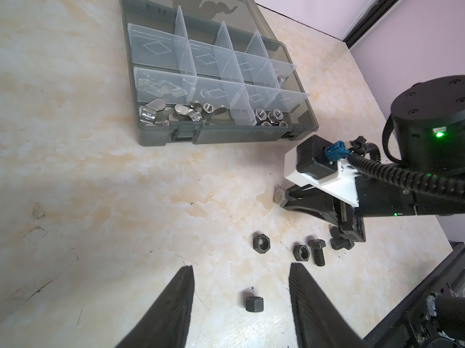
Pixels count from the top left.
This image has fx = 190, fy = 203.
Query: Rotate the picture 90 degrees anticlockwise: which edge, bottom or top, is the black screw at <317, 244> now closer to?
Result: Top.
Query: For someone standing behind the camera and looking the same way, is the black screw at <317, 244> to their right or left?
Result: Right.
